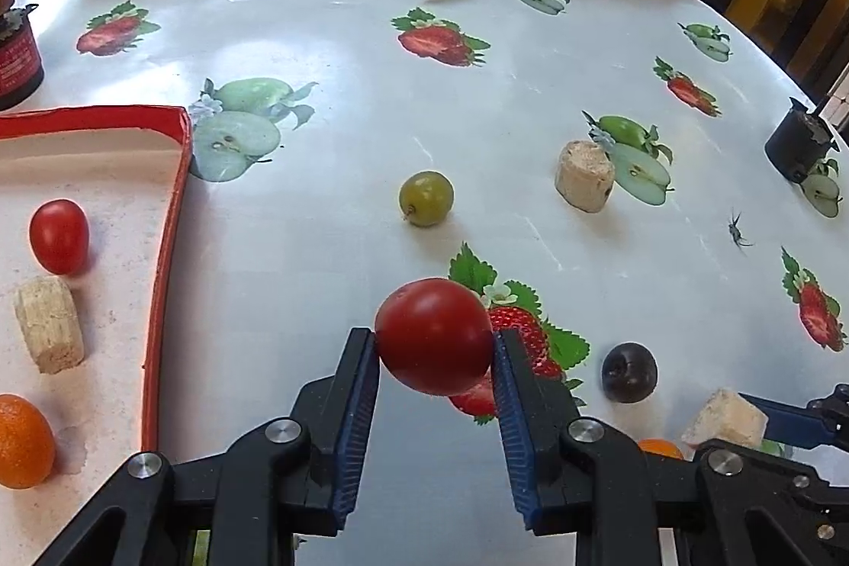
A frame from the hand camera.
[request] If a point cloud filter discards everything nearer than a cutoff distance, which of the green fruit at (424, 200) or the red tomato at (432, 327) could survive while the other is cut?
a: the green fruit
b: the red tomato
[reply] a
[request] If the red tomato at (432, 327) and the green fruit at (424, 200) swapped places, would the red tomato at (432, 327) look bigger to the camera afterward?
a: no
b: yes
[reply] a
